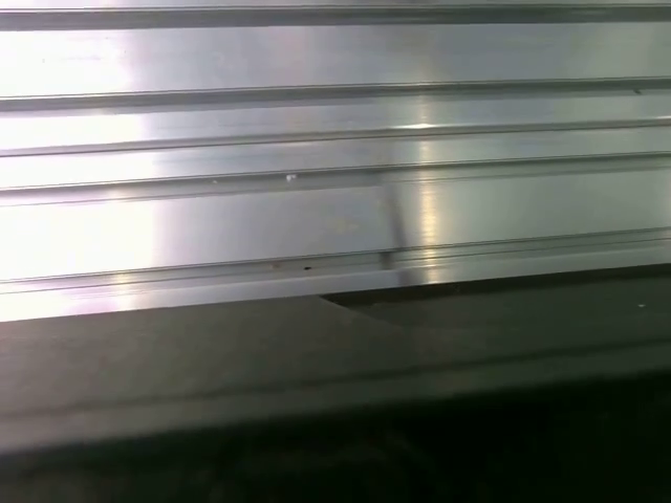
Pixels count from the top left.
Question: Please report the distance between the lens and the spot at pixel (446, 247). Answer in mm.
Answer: 214 mm

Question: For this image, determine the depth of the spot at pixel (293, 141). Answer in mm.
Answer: 202 mm

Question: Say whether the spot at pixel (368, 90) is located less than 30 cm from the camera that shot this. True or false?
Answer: True

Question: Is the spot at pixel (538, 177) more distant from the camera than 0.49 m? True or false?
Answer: False

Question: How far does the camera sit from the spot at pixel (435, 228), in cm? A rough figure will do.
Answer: 21 cm

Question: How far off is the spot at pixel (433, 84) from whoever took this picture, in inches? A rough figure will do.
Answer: 8 in

